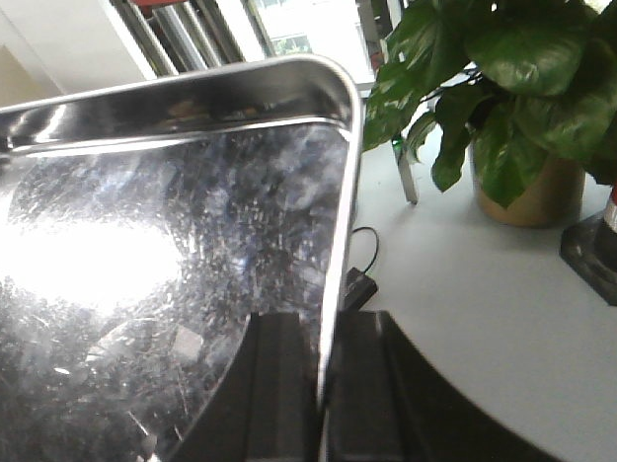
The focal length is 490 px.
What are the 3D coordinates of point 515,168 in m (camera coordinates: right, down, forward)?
(0.455, -0.138, 1.064)

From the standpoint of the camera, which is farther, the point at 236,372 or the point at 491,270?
the point at 491,270

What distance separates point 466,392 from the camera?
3.785 feet

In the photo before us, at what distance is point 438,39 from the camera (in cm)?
103.2

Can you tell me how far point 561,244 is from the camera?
1246mm

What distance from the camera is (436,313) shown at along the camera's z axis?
127.0cm

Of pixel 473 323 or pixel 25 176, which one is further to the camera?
pixel 473 323

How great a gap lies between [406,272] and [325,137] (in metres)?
1.25

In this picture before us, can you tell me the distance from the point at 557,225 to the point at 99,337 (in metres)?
1.36

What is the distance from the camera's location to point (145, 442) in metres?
0.15

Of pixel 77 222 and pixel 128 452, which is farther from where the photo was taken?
pixel 77 222

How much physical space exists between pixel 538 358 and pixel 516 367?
5.2 centimetres

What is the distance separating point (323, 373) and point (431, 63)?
1.06 m

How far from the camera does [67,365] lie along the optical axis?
18.5cm

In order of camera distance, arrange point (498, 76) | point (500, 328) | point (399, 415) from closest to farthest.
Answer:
1. point (399, 415)
2. point (498, 76)
3. point (500, 328)

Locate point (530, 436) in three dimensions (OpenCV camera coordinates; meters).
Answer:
(0.458, 0.425, 1.024)

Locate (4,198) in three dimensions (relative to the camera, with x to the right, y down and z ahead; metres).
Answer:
(-0.181, -0.019, 0.291)

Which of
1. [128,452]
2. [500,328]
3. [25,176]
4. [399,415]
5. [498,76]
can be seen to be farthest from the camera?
[500,328]

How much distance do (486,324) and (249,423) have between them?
3.998ft

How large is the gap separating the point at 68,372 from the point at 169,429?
5.2 centimetres

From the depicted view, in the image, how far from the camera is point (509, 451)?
0.07 metres

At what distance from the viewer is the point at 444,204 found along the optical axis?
1510mm

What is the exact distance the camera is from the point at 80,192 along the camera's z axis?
0.26 m
